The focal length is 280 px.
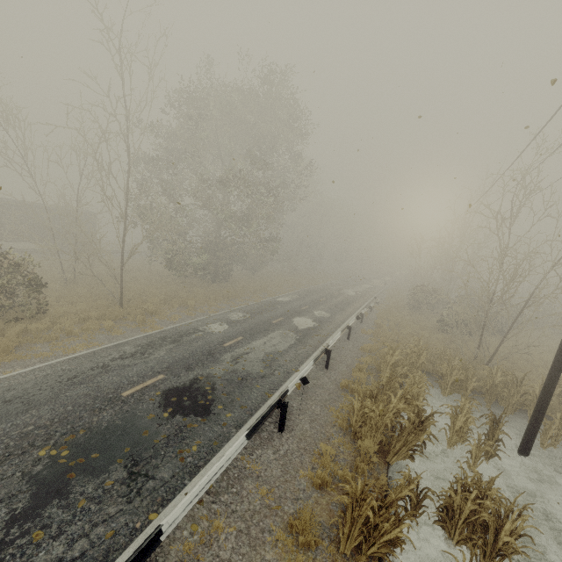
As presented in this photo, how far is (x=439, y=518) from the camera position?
20.1ft

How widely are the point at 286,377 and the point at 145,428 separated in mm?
5374

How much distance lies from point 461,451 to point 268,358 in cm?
746

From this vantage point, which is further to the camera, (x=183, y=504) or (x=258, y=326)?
(x=258, y=326)

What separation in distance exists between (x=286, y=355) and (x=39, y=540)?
9.55 meters

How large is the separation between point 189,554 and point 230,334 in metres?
9.99

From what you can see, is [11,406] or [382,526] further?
[11,406]

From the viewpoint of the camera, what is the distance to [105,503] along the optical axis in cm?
519

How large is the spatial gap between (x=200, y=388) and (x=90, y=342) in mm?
6230

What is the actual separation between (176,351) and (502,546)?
10797mm

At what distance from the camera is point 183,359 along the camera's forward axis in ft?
36.2

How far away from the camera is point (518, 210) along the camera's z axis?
47.1 ft

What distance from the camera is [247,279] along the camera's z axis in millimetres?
33281

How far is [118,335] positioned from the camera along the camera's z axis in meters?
13.0

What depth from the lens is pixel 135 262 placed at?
34031 millimetres

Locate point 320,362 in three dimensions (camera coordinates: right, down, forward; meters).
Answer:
(1.84, 3.83, 13.26)

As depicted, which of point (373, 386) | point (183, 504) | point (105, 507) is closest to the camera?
point (183, 504)

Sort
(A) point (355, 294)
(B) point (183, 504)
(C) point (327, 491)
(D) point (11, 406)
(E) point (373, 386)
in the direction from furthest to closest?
(A) point (355, 294) → (E) point (373, 386) → (D) point (11, 406) → (C) point (327, 491) → (B) point (183, 504)

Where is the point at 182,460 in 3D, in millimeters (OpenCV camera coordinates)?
(-2248, 4087, 6395)

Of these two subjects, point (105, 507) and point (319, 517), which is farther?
point (319, 517)

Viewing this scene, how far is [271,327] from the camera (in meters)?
16.5

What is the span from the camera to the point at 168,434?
7.09 metres

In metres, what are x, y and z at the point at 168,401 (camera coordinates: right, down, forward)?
(-3.34, 3.58, 8.32)
